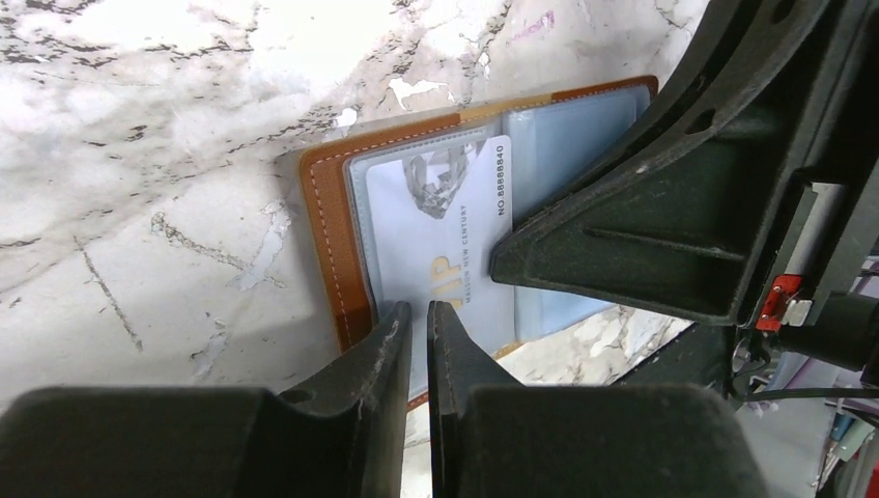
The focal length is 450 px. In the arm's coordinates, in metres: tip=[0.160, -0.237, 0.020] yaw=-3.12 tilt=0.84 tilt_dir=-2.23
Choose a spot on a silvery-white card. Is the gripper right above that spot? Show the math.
Silvery-white card: at (437, 192)
Going straight down, the gripper lands at: (402, 300)
Offset right in the picture ≈ 0.007 m
Offset up in the picture ≈ 0.039 m
Picture right, in the arm's axes = (cos(yaw), sin(yaw)) = (cos(-3.12), sin(-3.12)) = (-1.000, -0.022)
Picture up, in the arm's axes = (-sin(yaw), cos(yaw)) = (0.022, -1.000)
Move = offset right × picture right + offset up × picture up = 0.007 × (-1.000, -0.022) + 0.039 × (0.022, -1.000) = (-0.006, -0.039) m
New position = tip + move = (0.160, -0.237) + (-0.006, -0.039) = (0.154, -0.276) m
Length of the move = √((-0.006)² + (-0.039)²) = 0.039 m
Lined up (within 0.02 m)? 0.039 ≥ 0.02, so no
